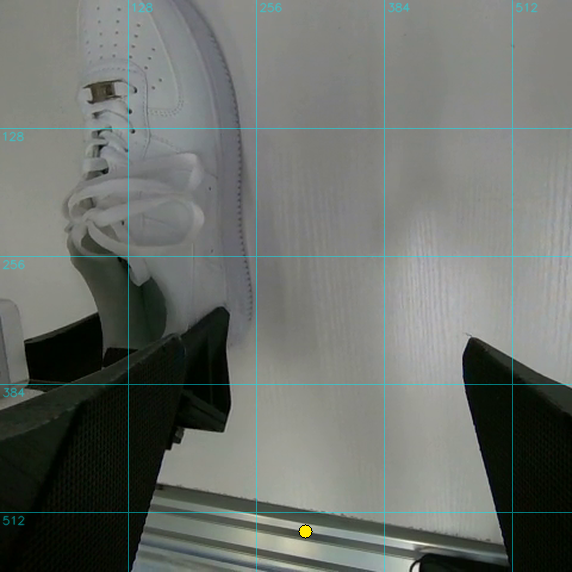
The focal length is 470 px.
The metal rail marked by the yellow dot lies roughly 0.339 metres from the fingertips.
